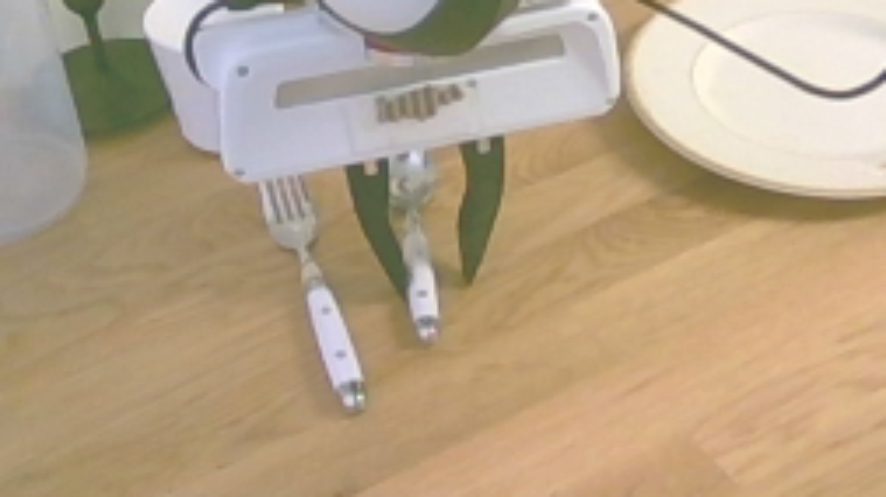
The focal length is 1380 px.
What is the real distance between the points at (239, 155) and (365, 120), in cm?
6.1
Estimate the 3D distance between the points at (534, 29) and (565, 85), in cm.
3.9
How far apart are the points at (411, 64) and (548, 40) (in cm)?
6.8
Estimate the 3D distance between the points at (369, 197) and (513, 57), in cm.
10.4
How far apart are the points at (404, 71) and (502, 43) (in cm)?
4.9
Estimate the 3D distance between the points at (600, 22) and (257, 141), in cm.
17.3
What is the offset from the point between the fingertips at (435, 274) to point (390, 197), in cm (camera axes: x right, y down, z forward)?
-1.8, -4.4, -5.0
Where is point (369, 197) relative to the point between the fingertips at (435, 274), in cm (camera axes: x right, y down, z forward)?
-2.8, -4.4, -5.4
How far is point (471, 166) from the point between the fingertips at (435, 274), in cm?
7.8
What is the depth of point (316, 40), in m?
0.634
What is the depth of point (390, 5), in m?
0.475
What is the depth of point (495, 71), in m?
0.672
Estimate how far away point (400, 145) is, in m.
0.678
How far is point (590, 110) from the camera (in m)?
0.701
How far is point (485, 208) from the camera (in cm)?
72.3
